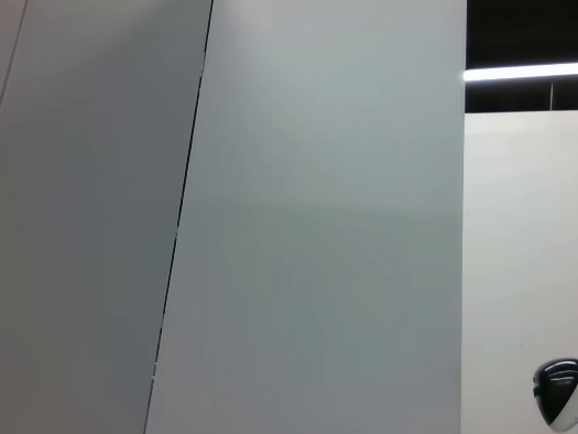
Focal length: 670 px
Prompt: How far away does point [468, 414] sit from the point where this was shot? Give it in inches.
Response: 106.6 inches

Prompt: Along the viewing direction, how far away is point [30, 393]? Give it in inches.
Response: 25.3 inches

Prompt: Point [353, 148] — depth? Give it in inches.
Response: 37.9 inches

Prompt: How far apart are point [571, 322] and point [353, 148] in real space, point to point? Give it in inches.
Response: 85.2 inches

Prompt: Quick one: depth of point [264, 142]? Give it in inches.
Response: 39.1 inches

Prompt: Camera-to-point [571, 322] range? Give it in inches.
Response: 109.5 inches

